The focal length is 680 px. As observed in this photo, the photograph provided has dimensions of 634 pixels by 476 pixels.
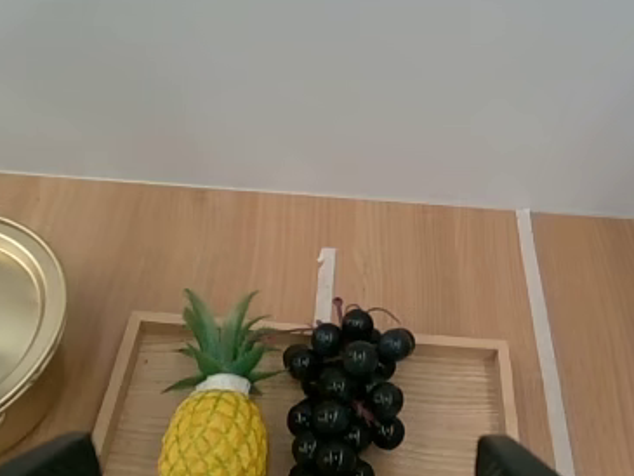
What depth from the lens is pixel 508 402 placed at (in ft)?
1.384

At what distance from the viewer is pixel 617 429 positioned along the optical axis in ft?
1.423

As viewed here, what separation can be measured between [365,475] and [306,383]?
75 millimetres

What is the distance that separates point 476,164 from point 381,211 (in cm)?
8.8

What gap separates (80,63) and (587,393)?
430 millimetres

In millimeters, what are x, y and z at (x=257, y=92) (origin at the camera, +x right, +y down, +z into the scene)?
(-42, -106, 507)

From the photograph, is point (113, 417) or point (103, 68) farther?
point (103, 68)

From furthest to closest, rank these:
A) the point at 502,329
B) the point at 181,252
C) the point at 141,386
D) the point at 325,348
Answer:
1. the point at 181,252
2. the point at 502,329
3. the point at 141,386
4. the point at 325,348

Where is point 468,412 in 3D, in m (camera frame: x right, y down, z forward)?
(0.100, 0.116, 0.434)

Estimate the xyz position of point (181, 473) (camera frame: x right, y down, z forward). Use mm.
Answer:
(-72, 125, 355)

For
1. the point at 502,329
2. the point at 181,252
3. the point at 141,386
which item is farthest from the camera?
the point at 181,252

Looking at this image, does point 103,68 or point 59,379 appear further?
point 103,68

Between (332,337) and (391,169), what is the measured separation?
18.5 centimetres

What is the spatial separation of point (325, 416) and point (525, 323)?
7.58 inches

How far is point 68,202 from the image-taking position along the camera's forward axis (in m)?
0.570

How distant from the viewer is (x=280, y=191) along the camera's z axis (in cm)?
58.1

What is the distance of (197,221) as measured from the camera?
0.559 metres

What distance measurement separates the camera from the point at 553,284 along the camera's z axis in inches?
20.37

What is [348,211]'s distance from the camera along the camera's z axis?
22.36 inches

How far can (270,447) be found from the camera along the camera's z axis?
0.418 meters

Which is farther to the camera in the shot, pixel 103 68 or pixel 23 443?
pixel 103 68

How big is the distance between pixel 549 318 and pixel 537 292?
0.025 metres

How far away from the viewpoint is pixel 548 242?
546 mm
